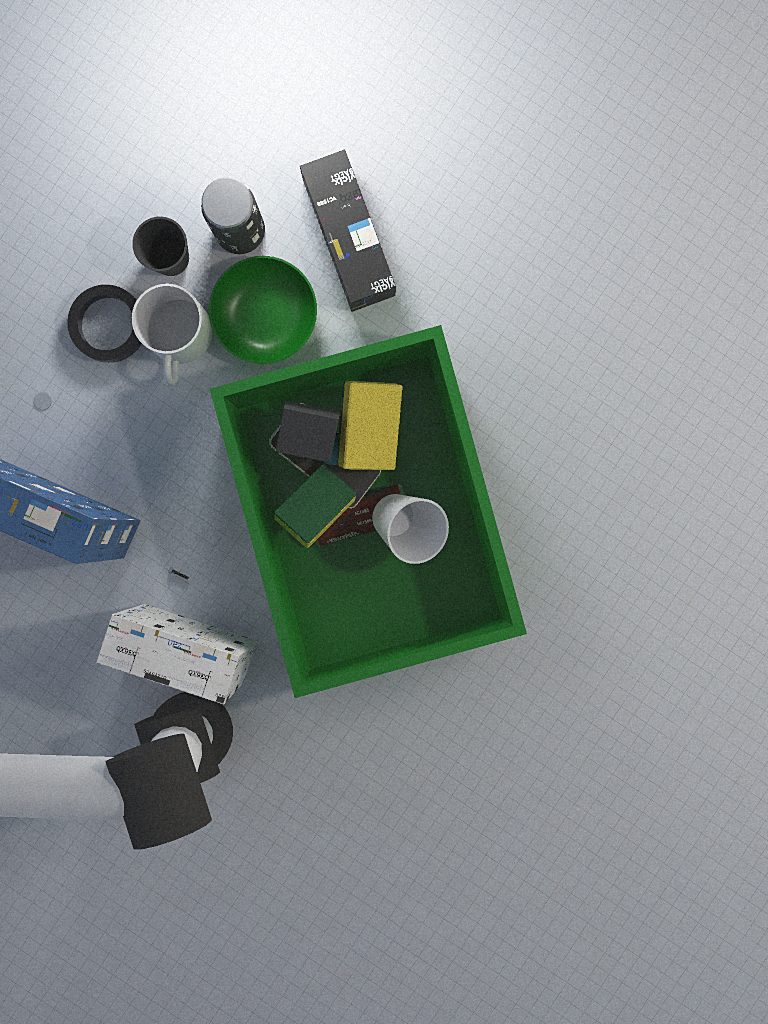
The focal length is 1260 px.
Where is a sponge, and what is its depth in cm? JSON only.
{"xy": [369, 425], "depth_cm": 160.4}
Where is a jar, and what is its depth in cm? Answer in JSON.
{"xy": [233, 215], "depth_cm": 159.7}
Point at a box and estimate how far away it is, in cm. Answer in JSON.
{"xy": [177, 652], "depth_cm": 153.1}
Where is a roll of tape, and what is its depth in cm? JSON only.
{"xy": [77, 323], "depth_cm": 172.2}
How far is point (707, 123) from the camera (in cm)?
174.9
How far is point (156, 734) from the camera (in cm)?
156.6
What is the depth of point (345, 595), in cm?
173.8
